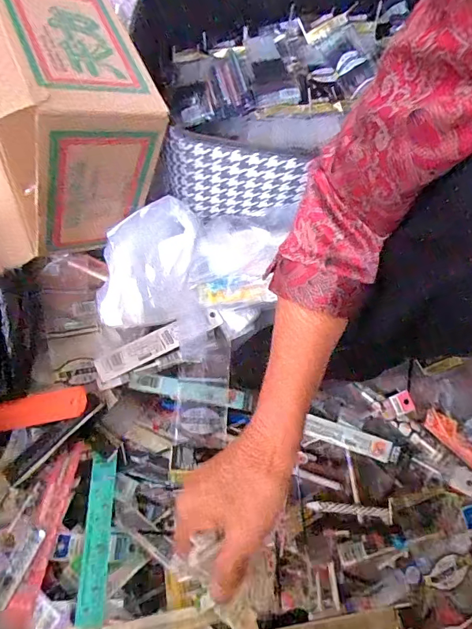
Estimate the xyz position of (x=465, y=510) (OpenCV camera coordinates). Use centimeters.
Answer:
(26.8, 23.0, 47.5)

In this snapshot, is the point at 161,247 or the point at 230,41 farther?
the point at 230,41

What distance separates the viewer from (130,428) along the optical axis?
489 millimetres

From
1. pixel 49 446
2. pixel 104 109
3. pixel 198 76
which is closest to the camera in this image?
pixel 104 109

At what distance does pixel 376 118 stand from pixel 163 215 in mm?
340

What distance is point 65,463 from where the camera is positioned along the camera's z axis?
456mm

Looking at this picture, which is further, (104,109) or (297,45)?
(297,45)

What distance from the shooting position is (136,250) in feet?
1.631

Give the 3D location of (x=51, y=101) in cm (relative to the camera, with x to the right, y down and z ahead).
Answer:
(-16.0, -18.5, 35.3)

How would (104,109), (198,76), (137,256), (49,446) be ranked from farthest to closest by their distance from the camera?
(198,76)
(137,256)
(49,446)
(104,109)

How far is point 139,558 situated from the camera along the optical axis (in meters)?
0.429

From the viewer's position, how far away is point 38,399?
475 millimetres

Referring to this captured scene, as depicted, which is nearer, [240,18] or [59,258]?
[59,258]

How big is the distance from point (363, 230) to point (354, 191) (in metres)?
0.043

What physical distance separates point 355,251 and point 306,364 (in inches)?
3.29

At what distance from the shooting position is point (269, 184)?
1.548 ft

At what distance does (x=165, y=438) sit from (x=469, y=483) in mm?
365

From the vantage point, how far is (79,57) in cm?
39.1

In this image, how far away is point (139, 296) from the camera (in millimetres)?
495

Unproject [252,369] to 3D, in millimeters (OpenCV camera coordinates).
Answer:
(21, 70, 515)

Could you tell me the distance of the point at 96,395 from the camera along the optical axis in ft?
1.583

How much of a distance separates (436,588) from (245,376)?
31.1cm

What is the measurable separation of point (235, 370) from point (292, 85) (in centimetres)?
41.3
